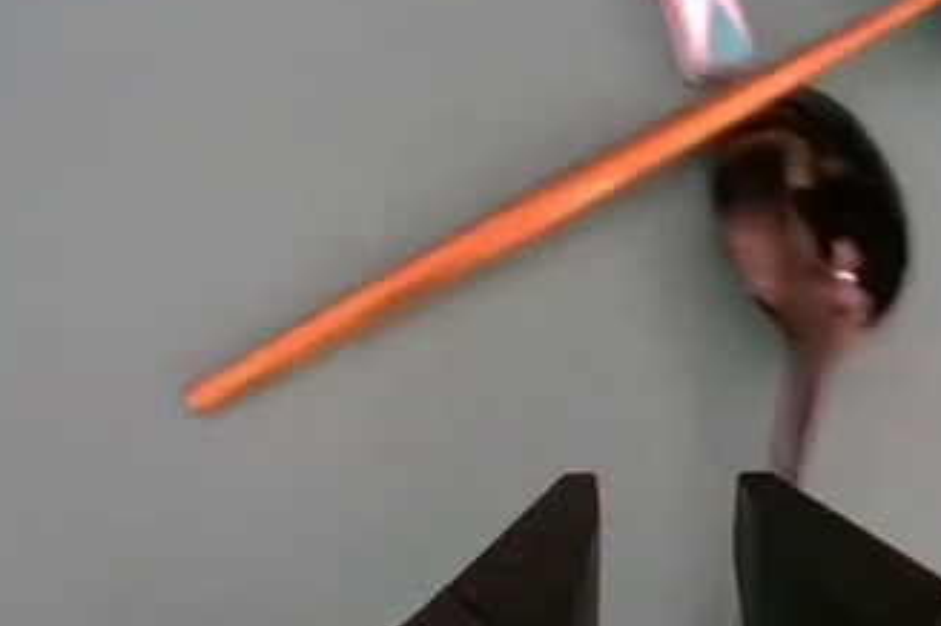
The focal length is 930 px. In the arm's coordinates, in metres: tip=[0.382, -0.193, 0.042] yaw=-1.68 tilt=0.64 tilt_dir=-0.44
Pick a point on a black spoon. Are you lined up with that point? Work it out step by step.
Black spoon: at (816, 254)
Spot straight below the gripper: (577, 530)
Offset right in the picture ~ 0.041 m
Offset up in the picture ~ 0.048 m
Picture right, in the arm's axes = (cos(yaw), sin(yaw)) = (cos(-1.68), sin(-1.68)) = (-0.109, -0.994)
Picture up, in the arm's axes = (-sin(yaw), cos(yaw)) = (0.994, -0.109)
Move = offset right * picture right + offset up * picture up = 0.041 * (-0.109, -0.994) + 0.048 * (0.994, -0.109) = (0.043, -0.046) m
New position = tip + move = (0.382, -0.193) + (0.043, -0.046) = (0.425, -0.239) m
Distance to move = sqrt(0.043**2 + (-0.046)**2) = 0.063 m
Lined up (within 0.02 m)? 0.063 >= 0.02, so no
